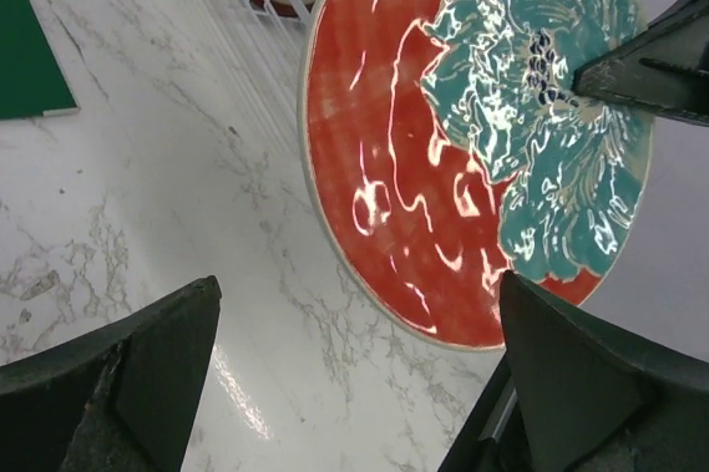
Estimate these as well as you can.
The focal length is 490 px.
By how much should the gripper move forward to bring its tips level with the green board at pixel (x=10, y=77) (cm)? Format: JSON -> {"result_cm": 21.4}
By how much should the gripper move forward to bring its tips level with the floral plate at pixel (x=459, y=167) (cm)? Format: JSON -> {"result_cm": 9.1}
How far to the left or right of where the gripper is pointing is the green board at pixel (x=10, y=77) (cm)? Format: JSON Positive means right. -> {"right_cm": -24.3}
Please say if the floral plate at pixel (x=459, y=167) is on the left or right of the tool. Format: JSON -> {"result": "right"}
